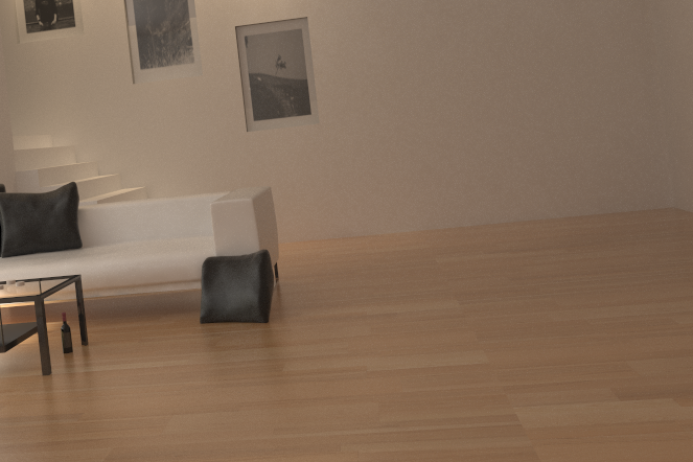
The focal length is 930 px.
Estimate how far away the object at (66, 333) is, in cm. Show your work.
Edges: (63, 312), (68, 353)
Real size ~ 24.6 cm
Size in the image = sqrt((68 - 63)**2 + (353 - 312)**2) = 41 px
Distance from the camera = focal length * real size / size in the image = 930 * 24.6 / 41 = 558.0 cm
